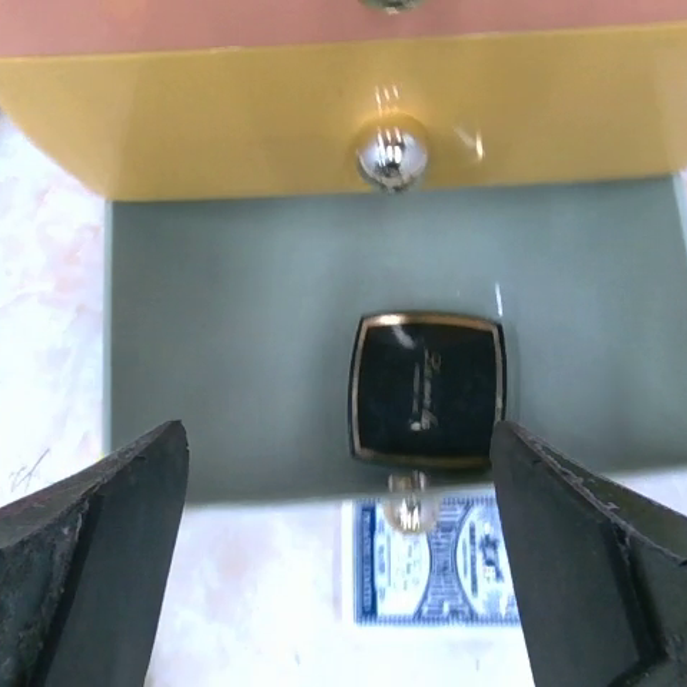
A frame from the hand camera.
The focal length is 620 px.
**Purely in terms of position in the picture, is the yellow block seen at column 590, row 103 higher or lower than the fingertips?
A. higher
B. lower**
A.

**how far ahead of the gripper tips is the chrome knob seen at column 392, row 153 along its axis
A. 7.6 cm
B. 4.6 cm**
A.

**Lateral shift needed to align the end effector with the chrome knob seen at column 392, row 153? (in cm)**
1.4 cm to the right.

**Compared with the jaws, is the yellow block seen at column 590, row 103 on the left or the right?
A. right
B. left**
A.

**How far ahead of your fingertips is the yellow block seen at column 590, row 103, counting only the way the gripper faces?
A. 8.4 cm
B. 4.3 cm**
A.

